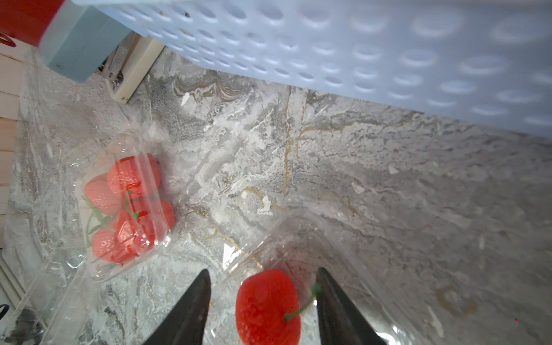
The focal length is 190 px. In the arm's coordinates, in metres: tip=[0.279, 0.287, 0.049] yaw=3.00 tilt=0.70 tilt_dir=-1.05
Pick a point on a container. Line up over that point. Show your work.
Container: pixel (297, 247)
Where the gripper would land: (291, 256)
Gap right in the image ≈ 0.004 m
Gap up in the image ≈ 0.006 m
Image right, in the arm's axes = (cos(yaw), sin(yaw)) = (cos(3.00), sin(3.00)) = (-0.990, 0.141)
Image up, in the arm's axes = (-sin(yaw), cos(yaw)) = (-0.141, -0.990)
Move = gap right × image right + gap up × image up = 0.004 × (-0.990, 0.141) + 0.006 × (-0.141, -0.990) = (-0.005, -0.005) m
New position = tip + move = (0.279, 0.287) + (-0.005, -0.005) = (0.274, 0.282) m
Distance to move = √((-0.005)² + (-0.005)²) = 0.007 m
Lined up already (within 0.02 m)? 0.007 < 0.02, so yes
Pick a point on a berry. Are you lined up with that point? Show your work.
Berry: pixel (267, 298)
Where the gripper would land: (291, 256)
Gap right in the image ≈ -0.004 m
Gap up in the image ≈ -0.014 m
Image right, in the arm's axes = (cos(yaw), sin(yaw)) = (cos(3.00), sin(3.00)) = (-0.990, 0.141)
Image up, in the arm's axes = (-sin(yaw), cos(yaw)) = (-0.141, -0.990)
Move = gap right × image right + gap up × image up = -0.004 × (-0.990, 0.141) + (-0.014) × (-0.141, -0.990) = (0.006, 0.013) m
New position = tip + move = (0.279, 0.287) + (0.006, 0.013) = (0.285, 0.300) m
Distance to move = √(0.006² + 0.013²) = 0.014 m
Lined up (within 0.02 m)? 0.014 < 0.02, so yes
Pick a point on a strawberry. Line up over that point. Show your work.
Strawberry: pixel (125, 182)
Where the gripper would land: (291, 256)
Gap right in the image ≈ -0.127 m
Gap up in the image ≈ 0.043 m
Image right, in the arm's axes = (cos(yaw), sin(yaw)) = (cos(3.00), sin(3.00)) = (-0.990, 0.141)
Image up, in the arm's axes = (-sin(yaw), cos(yaw)) = (-0.141, -0.990)
Move = gap right × image right + gap up × image up = -0.127 × (-0.990, 0.141) + 0.043 × (-0.141, -0.990) = (0.120, -0.060) m
New position = tip + move = (0.279, 0.287) + (0.120, -0.060) = (0.399, 0.227) m
Distance to move = √(0.120² + (-0.060)²) = 0.134 m
Lined up already (within 0.02 m)? 0.134 ≥ 0.02, so no
